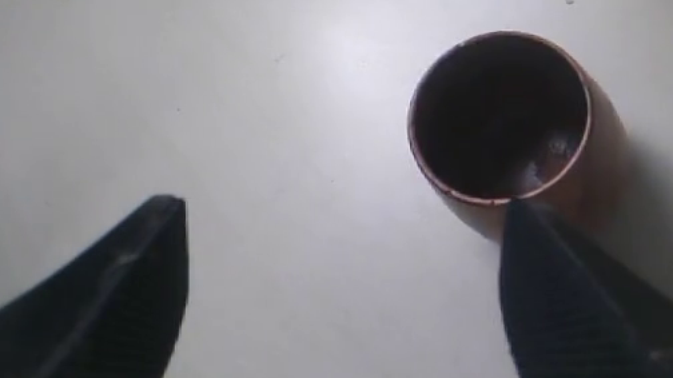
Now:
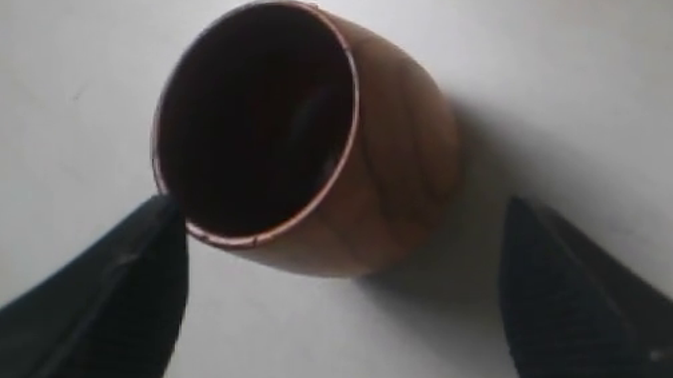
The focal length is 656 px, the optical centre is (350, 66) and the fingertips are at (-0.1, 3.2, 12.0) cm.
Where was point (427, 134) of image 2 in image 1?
[619, 159]
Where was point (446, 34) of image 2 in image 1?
[622, 84]
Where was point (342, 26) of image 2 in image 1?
[579, 66]
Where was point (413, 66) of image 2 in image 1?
[611, 106]
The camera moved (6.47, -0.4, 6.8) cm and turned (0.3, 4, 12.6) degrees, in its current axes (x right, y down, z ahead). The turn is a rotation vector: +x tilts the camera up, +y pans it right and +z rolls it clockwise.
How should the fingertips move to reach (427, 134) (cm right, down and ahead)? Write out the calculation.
In image 1: (619, 159)
Lens distortion: small
Without the rotation = (619, 159) rotated by (-0.3, -4, -12.6) degrees = (581, 106)
Disparity in x = 581 - 427 = 154 px
Pixels from centre = 581 - 350 = 231 px
Depth = (focal length * move right - pixels from centre * move ahead) / disparity = (656 * 6.47 - 231 * 6.8) / 154 = (4244.32 - 1570.8) / 154 = 2673.52 / 154 = 17.4 cm
Right of the camera = (x - centre x) * depth / focal length = (427 - 350) * 17.4 / 656 = 2.0 cm
Down from the camera = (y - centre y) * depth / focal length = (134 - 66) * 17.4 / 656 = 1.8 cm
Offset = (right, down, depth) - fingertips = (2.0, 1.8, 17.4) - (-0.1, 3.2, 12.0) = (2.1, -1.4, 5.4) cm
Is that point where the fingertips would close? no
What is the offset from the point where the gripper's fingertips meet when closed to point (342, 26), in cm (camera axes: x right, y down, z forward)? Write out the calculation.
In image 1: (579, 66)
Lens distortion: small
Without the rotation = (579, 66) rotated by (-0.3, -4, -12.6) degrees = (524, 25)
Disparity in x = 524 - 342 = 182 px
Pixels from centre = 524 - 350 = 174 px
Depth = (focal length * move right - pixels from centre * move ahead) / disparity = (656 * 6.47 - 174 * 6.8) / 182 = (4244.32 - 1183.2) / 182 = 3061.12 / 182 = 16.8 cm
Right of the camera = (x - centre x) * depth / focal length = (342 - 350) * 16.8 / 656 = -0.2 cm
Down from the camera = (y - centre y) * depth / focal length = (26 - 66) * 16.8 / 656 = -1.0 cm
Offset = (right, down, depth) - fingertips = (-0.2, -1.0, 16.8) - (-0.1, 3.2, 12.0) = (-0.1, -4.2, 4.8) cm
Is that point where the fingertips would close? no
